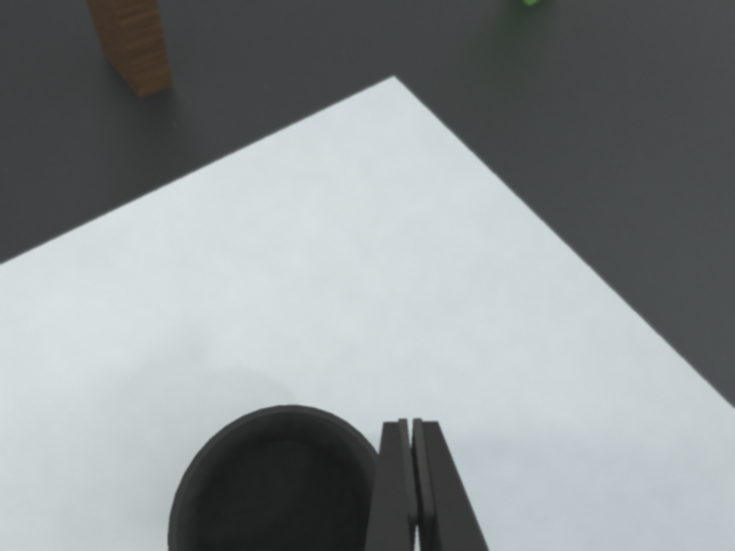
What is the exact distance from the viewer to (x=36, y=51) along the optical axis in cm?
151.7

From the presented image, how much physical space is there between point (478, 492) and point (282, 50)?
1719mm

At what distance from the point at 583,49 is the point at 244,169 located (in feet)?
6.955

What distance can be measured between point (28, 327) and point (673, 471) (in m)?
0.395

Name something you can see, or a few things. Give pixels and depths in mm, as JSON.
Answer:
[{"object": "mug", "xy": [277, 486], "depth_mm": 267}]

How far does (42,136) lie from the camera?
1.391 metres

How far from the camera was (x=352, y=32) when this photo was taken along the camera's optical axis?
1.829 metres

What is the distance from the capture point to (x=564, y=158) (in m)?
1.744

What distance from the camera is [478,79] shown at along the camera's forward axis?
6.055ft

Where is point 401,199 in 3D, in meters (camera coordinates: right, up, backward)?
(0.025, 0.056, -0.374)

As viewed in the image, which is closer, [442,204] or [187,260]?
[187,260]

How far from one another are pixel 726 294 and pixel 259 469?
5.893 ft

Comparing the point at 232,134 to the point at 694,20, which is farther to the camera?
the point at 694,20

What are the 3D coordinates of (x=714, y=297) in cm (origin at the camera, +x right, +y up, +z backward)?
(109.0, -6.9, -159.3)

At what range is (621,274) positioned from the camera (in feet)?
5.123

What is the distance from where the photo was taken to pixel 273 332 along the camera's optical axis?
12.18 inches

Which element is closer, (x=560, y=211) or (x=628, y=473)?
(x=628, y=473)

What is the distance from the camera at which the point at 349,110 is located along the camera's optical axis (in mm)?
404
